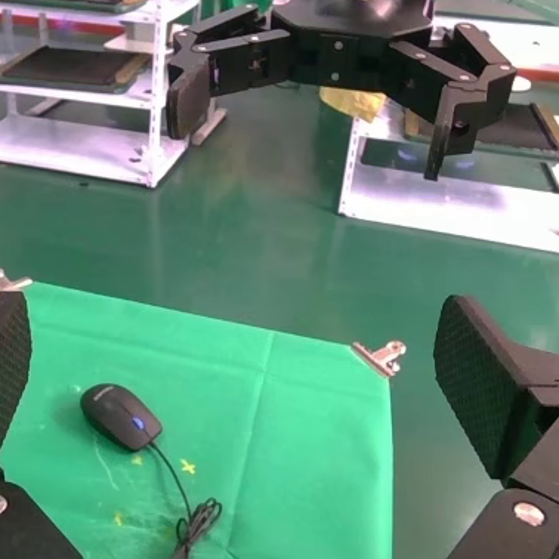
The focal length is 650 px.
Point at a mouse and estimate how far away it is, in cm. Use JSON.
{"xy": [120, 417], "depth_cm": 70.6}
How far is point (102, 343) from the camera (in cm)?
85.8
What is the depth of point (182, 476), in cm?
68.9
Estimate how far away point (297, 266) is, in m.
2.249
